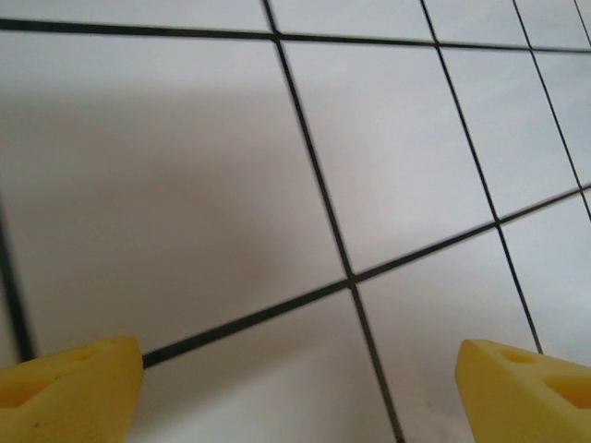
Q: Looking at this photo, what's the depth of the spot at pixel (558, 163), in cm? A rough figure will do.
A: 23 centimetres.
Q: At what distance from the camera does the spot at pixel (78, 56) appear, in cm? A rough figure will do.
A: 11 centimetres.
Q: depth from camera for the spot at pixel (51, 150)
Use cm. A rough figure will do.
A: 10 centimetres.
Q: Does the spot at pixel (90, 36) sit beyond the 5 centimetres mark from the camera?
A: Yes.
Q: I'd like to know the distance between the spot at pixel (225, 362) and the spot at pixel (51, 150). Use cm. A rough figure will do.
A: 8 centimetres.
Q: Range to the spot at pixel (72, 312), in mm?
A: 94 millimetres.
